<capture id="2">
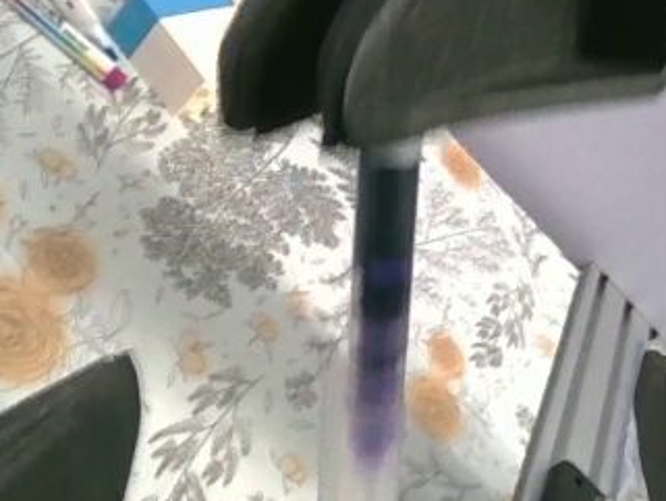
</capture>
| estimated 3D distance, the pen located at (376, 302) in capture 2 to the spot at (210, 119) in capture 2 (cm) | 35.3 |
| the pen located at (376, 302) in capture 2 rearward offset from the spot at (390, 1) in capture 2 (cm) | 3.0 |
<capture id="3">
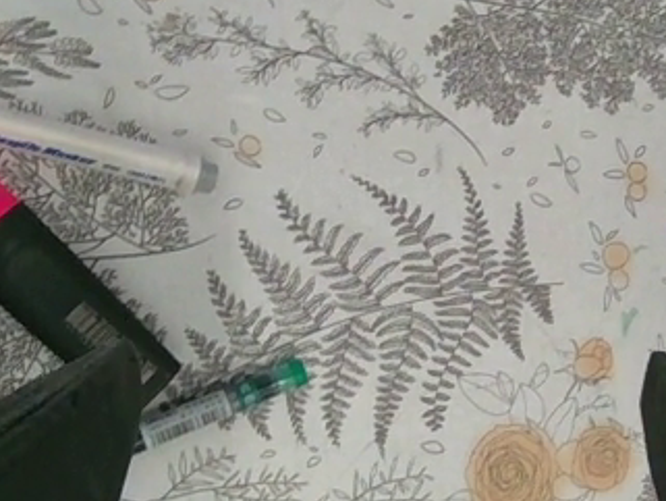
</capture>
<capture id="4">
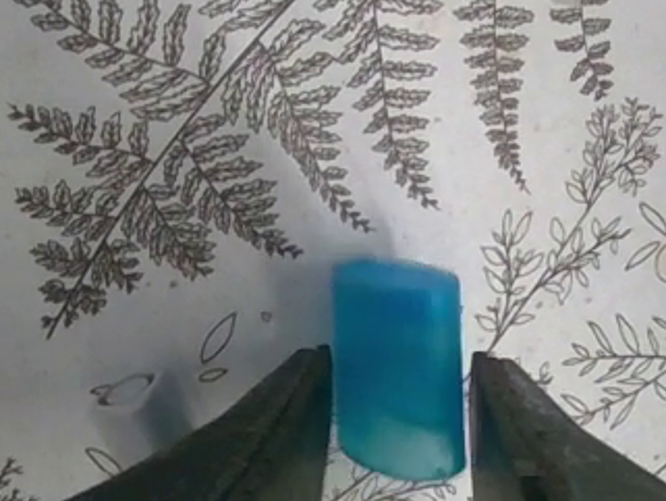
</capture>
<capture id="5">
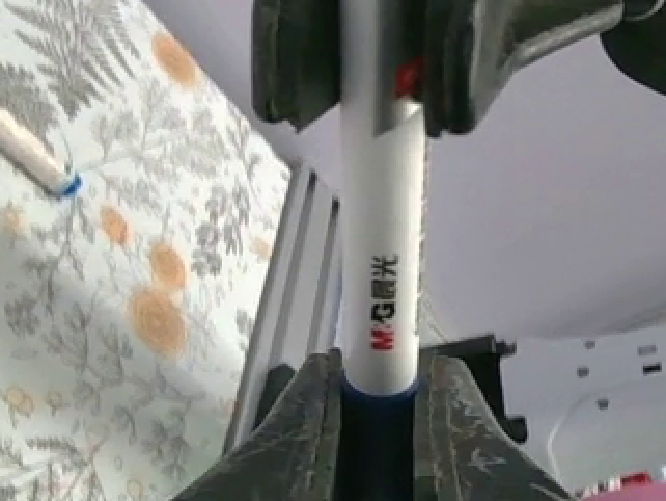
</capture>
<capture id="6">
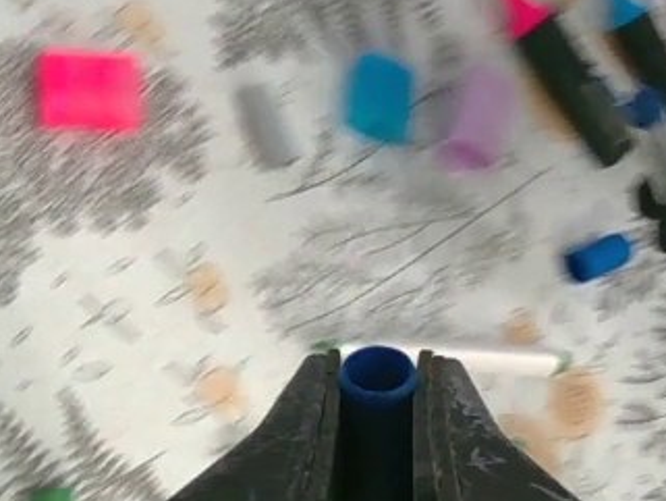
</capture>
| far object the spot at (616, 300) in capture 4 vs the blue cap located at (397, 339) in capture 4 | spot at (616, 300) in capture 4 |
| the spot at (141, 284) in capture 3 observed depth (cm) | 30.6 |
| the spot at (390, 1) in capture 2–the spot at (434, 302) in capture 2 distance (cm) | 41.3 |
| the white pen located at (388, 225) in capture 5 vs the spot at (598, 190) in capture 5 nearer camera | white pen located at (388, 225) in capture 5 |
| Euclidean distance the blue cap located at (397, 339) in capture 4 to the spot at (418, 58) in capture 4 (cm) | 4.7 |
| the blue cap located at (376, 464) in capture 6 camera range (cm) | 12.3 |
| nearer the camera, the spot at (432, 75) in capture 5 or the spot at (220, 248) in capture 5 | spot at (432, 75) in capture 5 |
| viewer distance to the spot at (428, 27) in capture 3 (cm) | 34.2 |
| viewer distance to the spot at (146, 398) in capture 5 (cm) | 44.4 |
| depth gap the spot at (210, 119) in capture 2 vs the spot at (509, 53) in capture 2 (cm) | 33.8 |
